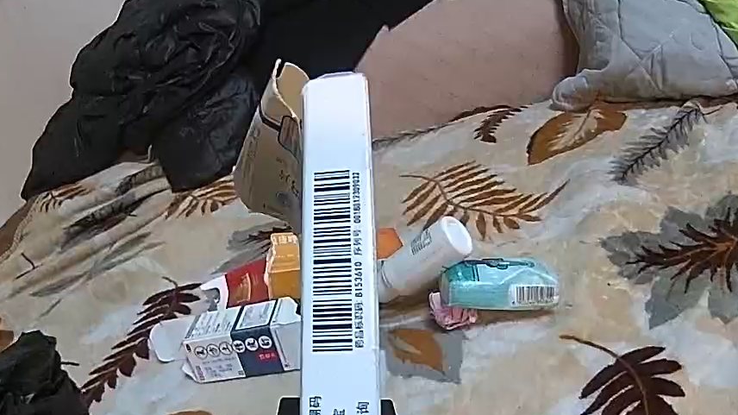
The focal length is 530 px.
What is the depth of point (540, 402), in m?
0.263
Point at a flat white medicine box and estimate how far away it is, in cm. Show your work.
Pixel: (338, 285)
Opposite edges: (300, 349), (379, 349)
Apparent size = 379 - 300 = 79 px
Physical size ≈ 1.4 cm
Depth = focal length · physical size / apparent size = 530 · 1.4 / 79 = 9.4 cm
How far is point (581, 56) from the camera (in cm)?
61.4
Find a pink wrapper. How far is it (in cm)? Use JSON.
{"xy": [452, 315], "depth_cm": 33.4}
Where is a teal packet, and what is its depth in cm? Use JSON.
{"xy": [501, 282], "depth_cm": 31.6}
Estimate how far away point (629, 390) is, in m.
0.245
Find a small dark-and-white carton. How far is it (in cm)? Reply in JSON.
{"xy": [240, 345], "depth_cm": 35.2}
